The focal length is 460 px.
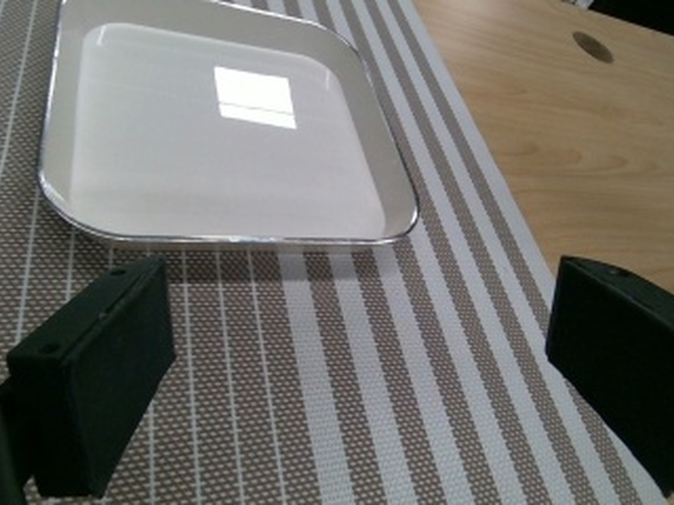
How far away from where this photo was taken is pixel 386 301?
0.642 feet

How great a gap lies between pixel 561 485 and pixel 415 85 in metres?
0.236

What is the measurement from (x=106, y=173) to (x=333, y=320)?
10.7 centimetres

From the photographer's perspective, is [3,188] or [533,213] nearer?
[3,188]

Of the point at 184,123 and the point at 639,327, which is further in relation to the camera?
the point at 184,123

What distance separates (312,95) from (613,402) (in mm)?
216

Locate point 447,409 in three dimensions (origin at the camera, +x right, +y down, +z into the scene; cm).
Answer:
(4.3, 6.1, 17.9)

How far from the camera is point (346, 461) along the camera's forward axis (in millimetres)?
153

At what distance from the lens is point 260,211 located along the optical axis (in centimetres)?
19.6

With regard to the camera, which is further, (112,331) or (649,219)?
(649,219)

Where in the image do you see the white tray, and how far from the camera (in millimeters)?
(222, 127), 214 millimeters

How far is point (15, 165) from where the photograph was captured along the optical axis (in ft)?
0.543

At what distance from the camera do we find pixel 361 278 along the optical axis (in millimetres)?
197

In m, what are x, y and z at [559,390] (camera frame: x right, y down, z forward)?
(0.098, 0.061, 0.205)

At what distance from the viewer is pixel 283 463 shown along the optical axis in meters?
0.145

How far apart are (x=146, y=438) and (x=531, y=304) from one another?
18.2 cm

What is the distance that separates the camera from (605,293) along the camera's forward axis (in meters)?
0.079

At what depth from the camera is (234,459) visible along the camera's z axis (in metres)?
0.141
